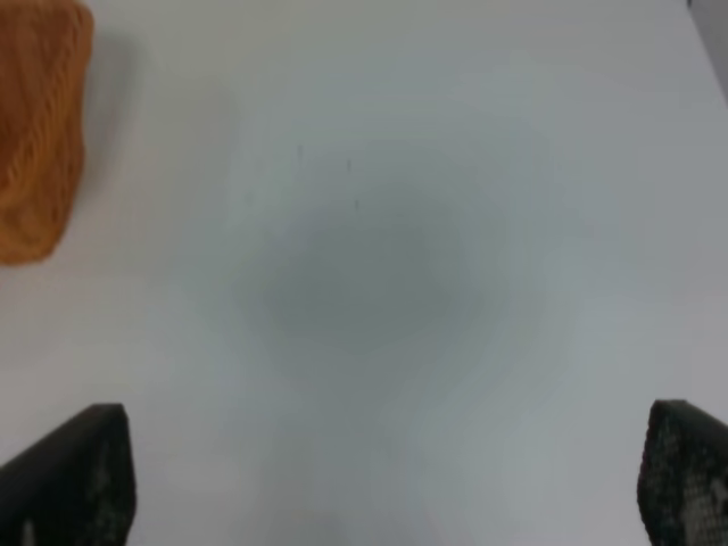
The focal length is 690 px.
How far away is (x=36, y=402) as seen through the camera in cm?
40.1

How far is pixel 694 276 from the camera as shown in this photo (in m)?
0.454

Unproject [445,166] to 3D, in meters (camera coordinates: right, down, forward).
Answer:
(0.058, -0.079, 0.509)

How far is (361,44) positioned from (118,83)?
20.0 centimetres

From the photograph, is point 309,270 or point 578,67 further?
point 578,67

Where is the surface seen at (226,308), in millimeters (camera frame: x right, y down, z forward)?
(-88, 22, 439)

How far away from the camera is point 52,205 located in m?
0.438

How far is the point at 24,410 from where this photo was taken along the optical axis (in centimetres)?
39.8

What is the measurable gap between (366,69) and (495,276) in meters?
0.223

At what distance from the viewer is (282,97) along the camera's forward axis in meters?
0.551

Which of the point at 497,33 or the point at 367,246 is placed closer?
the point at 367,246

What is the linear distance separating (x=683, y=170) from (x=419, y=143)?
192 millimetres

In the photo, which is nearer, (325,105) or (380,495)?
(380,495)

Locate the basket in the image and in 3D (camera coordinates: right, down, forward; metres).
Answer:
(40, 126), at (-0.190, -0.086, 0.408)

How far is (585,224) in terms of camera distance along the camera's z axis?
1.569ft

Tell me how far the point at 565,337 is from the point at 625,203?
0.123m

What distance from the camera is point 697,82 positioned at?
22.16 inches

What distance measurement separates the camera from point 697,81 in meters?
0.564
